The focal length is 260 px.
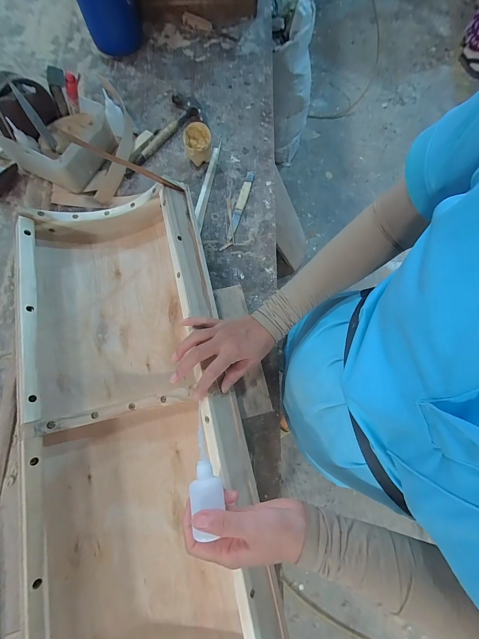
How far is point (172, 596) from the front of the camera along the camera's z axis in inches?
14.47

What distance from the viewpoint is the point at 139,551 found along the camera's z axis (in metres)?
0.381

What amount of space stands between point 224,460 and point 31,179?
667 mm

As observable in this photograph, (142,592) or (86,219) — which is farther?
(86,219)

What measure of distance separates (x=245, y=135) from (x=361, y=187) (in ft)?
4.191

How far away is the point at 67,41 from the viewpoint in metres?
0.653

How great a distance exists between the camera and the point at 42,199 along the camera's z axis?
1.780 ft

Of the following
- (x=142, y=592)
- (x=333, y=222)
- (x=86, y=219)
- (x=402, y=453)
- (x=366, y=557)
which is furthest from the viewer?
(x=333, y=222)

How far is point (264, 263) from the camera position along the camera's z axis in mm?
522

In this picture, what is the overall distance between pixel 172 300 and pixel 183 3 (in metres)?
0.780

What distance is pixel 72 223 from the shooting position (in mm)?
475

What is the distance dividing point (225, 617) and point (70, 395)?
37.6 cm

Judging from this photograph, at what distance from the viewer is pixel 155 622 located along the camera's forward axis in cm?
36.2

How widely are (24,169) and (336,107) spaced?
1.904 m

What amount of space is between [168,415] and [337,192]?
1616mm

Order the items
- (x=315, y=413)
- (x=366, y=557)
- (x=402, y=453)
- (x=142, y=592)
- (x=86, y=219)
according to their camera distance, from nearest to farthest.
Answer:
(x=402, y=453) → (x=366, y=557) → (x=315, y=413) → (x=142, y=592) → (x=86, y=219)

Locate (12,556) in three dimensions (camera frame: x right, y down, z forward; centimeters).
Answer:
(-33.4, 34.9, 38.9)

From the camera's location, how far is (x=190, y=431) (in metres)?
0.410

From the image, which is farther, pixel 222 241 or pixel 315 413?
pixel 222 241

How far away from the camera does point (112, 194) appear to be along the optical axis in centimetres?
55.5

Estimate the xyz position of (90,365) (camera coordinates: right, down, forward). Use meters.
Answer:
(-0.250, 0.078, 0.443)

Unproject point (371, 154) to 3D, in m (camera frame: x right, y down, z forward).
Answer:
(0.826, -1.034, 1.657)
